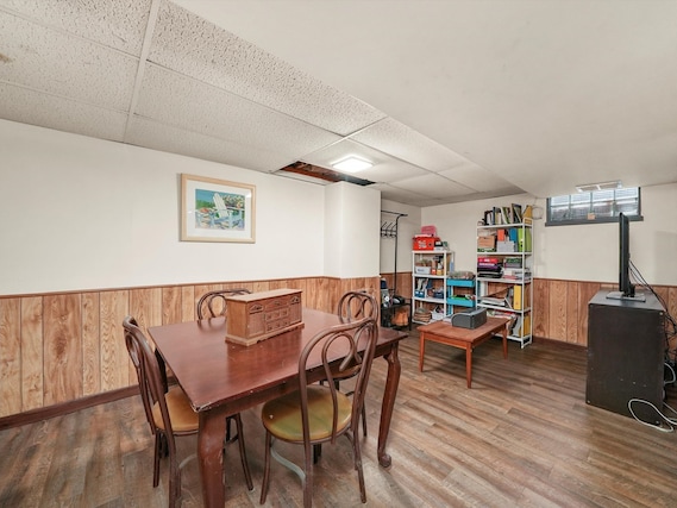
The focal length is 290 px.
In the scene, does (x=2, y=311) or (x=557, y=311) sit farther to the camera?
(x=557, y=311)

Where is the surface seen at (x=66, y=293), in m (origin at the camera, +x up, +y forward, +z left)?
(-0.31, 2.27, 2.18)

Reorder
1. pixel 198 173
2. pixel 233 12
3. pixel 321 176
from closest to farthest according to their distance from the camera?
pixel 233 12
pixel 198 173
pixel 321 176

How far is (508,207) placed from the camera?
4237mm

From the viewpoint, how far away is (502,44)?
1.21m

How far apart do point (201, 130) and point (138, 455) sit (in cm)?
229

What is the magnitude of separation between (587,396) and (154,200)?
4.24 metres

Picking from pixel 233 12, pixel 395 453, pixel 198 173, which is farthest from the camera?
pixel 198 173

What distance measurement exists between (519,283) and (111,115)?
4.78 meters

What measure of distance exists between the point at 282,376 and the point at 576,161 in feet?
9.86

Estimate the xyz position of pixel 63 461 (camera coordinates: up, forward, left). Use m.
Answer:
(-1.26, 1.73, 1.68)

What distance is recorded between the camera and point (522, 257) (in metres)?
4.08

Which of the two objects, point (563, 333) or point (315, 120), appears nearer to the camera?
point (315, 120)

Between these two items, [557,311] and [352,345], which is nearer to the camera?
[352,345]

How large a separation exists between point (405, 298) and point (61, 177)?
4695 mm

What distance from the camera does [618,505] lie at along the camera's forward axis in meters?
1.50

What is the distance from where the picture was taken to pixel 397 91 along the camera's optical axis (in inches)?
61.3

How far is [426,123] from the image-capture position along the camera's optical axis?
1934 millimetres

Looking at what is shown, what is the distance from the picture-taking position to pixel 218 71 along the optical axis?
1.52 m

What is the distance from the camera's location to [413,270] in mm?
5266

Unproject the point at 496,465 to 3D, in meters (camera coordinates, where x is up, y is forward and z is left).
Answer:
(-1.27, 1.75, -0.95)

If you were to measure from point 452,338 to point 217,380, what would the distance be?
244cm

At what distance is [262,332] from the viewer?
65.2 inches
